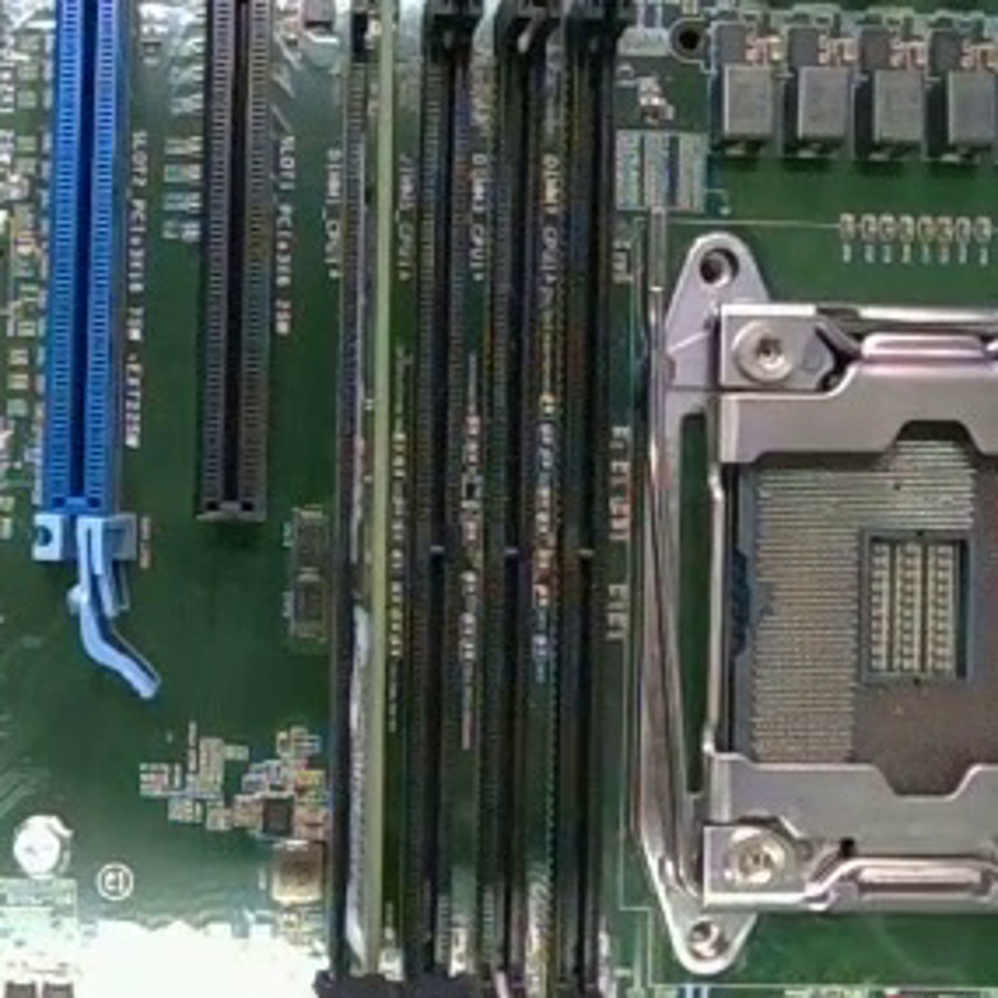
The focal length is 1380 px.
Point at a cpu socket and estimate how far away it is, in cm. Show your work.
Position in the image: (922, 698)
Edges: (928, 911), (944, 312)
Span in pixels = sqrt((944 - 928)^2 + (911 - 312)^2) = 599 px
True span: about 8.3 cm
Distance = focal length * true span / span in pixels = 1380 * 8.3 / 599 = 19.1 cm
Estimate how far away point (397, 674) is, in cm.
19.1
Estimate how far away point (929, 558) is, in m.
0.192
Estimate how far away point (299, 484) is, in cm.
19.4
